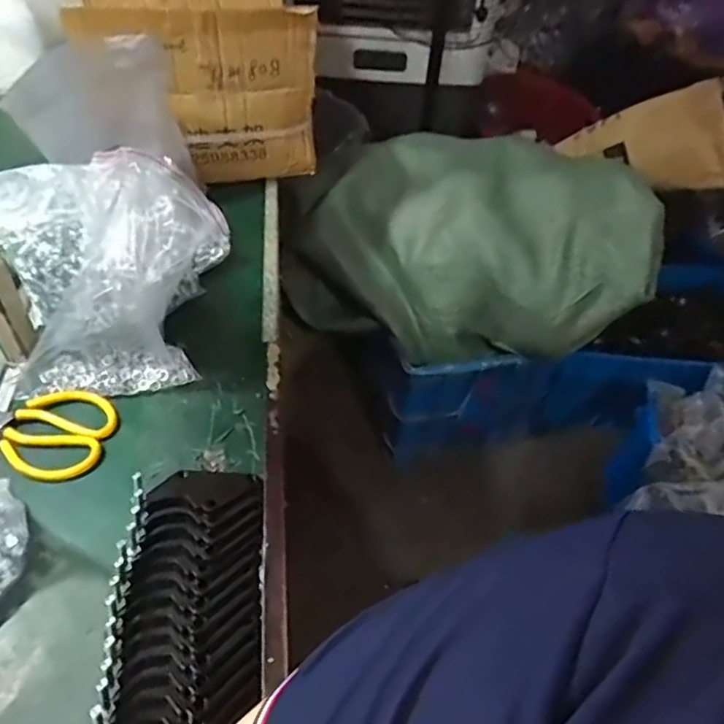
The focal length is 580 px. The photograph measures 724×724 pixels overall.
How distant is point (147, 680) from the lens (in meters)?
0.441

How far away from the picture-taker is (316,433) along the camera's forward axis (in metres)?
1.402

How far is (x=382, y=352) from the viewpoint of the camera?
1.254 m

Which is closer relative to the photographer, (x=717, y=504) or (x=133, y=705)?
(x=133, y=705)

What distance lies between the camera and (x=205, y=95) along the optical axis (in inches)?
32.84

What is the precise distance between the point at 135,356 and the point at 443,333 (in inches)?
28.17

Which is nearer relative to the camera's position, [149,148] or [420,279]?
[149,148]

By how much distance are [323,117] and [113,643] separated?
1506 millimetres

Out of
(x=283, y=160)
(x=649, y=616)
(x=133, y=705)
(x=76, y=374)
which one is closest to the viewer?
(x=649, y=616)

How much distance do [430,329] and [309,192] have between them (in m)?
0.402

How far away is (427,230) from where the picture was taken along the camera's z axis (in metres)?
1.182

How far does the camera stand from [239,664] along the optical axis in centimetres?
46.8

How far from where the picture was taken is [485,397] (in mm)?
1395

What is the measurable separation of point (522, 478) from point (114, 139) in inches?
40.64

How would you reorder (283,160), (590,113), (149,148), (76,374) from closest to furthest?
(76,374)
(149,148)
(283,160)
(590,113)

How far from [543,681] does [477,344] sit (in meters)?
1.114

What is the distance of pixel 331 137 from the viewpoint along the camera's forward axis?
165.0cm

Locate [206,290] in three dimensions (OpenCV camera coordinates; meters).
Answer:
(-0.204, -0.094, 0.763)

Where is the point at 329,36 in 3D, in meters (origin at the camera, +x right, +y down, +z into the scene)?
(-0.107, -1.074, 1.920)

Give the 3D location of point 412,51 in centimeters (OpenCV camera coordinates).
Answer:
(15.3, -93.5, 175.4)

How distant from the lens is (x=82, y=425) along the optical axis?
23.89 inches

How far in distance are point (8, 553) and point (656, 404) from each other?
1.265 meters
